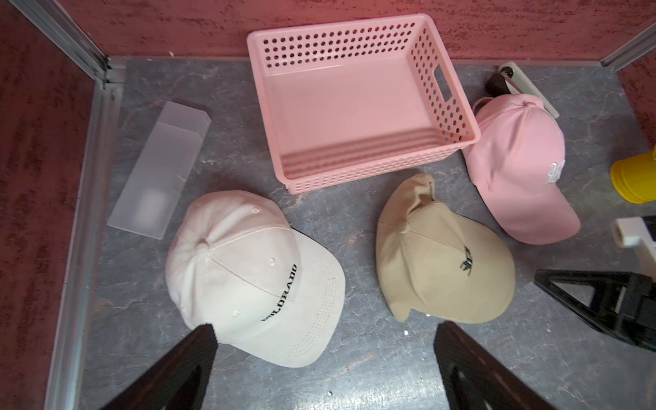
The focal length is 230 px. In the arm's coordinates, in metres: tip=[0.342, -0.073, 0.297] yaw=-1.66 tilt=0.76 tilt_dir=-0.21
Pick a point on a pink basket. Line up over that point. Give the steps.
Pink basket: pixel (360, 114)
Going straight down, the gripper lands at: (306, 292)
Offset right in the picture: about 0.103 m
Offset up in the picture: about 0.305 m
Picture right, in the arm's axes = (cos(yaw), sin(yaw)) = (cos(-1.66), sin(-1.66)) = (-0.089, -0.996)
Picture up, in the arm's axes = (-sin(yaw), cos(yaw)) = (0.996, -0.089)
Move = offset right * picture right + offset up * picture up = 0.103 * (-0.089, -0.996) + 0.305 * (0.996, -0.089) = (0.295, -0.130) m
New position = tip + move = (0.342, -0.073) + (0.295, -0.130) = (0.637, -0.203) m
Length of the move = sqrt(0.295^2 + (-0.130)^2) = 0.322 m
Lined up before moving (within 0.02 m)? 0.322 >= 0.02, so no
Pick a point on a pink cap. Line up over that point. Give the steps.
Pink cap: pixel (516, 160)
Going straight down, the gripper lands at: (306, 292)
Offset right in the picture: about 0.341 m
Offset up in the picture: about 0.191 m
Picture right, in the arm's axes = (cos(yaw), sin(yaw)) = (cos(-1.66), sin(-1.66)) = (-0.089, -0.996)
Picture up, in the arm's axes = (-sin(yaw), cos(yaw)) = (0.996, -0.089)
Move = offset right * picture right + offset up * picture up = 0.341 * (-0.089, -0.996) + 0.191 * (0.996, -0.089) = (0.160, -0.357) m
New position = tip + move = (0.342, -0.073) + (0.160, -0.357) = (0.502, -0.430) m
Length of the move = sqrt(0.160^2 + (-0.357)^2) = 0.391 m
Lined up before moving (within 0.02 m)? 0.391 >= 0.02, so no
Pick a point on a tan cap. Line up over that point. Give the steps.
Tan cap: pixel (445, 263)
Going straight down, the gripper lands at: (306, 292)
Offset right in the picture: about 0.186 m
Offset up in the picture: about 0.035 m
Picture right, in the arm's axes = (cos(yaw), sin(yaw)) = (cos(-1.66), sin(-1.66)) = (-0.089, -0.996)
Picture up, in the arm's axes = (-sin(yaw), cos(yaw)) = (0.996, -0.089)
Move = offset right * picture right + offset up * picture up = 0.186 * (-0.089, -0.996) + 0.035 * (0.996, -0.089) = (0.018, -0.188) m
New position = tip + move = (0.342, -0.073) + (0.018, -0.188) = (0.360, -0.261) m
Length of the move = sqrt(0.018^2 + (-0.188)^2) = 0.189 m
Lined up before moving (within 0.02 m)? 0.189 >= 0.02, so no
